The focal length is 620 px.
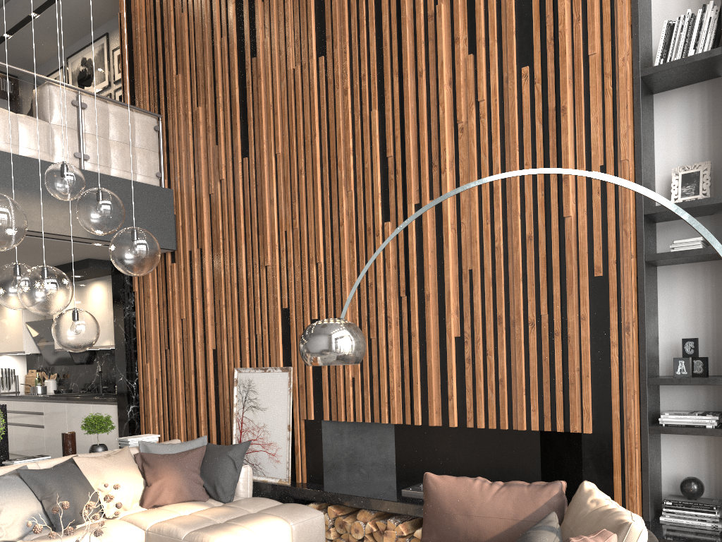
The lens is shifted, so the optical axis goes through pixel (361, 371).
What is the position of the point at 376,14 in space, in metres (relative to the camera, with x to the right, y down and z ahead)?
(0.12, -2.67, 4.62)

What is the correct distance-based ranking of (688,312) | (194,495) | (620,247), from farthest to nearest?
(194,495)
(688,312)
(620,247)

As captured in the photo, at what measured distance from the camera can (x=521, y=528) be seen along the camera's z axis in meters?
2.99

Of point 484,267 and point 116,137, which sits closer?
point 484,267

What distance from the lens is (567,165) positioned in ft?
12.4

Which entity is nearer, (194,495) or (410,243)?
(410,243)

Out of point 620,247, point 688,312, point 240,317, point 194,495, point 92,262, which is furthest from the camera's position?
point 92,262

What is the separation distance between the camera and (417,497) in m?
4.59

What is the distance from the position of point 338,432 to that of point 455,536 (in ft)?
7.16

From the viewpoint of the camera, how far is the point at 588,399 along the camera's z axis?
3772mm

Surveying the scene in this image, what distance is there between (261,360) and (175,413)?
4.49 ft

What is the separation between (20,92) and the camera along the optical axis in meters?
5.08

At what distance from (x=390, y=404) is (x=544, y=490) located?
181cm

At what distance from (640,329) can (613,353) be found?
0.80 ft

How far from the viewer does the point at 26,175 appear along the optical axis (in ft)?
16.5

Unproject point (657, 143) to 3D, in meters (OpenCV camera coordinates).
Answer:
(1.90, -1.46, 3.95)

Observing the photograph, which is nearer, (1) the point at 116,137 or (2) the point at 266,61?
(2) the point at 266,61

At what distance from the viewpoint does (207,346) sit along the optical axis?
5917mm

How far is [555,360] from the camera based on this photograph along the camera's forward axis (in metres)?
3.90

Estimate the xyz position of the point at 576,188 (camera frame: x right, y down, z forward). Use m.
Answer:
(1.32, -1.13, 3.79)

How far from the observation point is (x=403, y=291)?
4549mm

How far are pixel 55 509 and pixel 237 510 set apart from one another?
1.80 meters

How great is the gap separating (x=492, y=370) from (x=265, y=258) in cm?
233
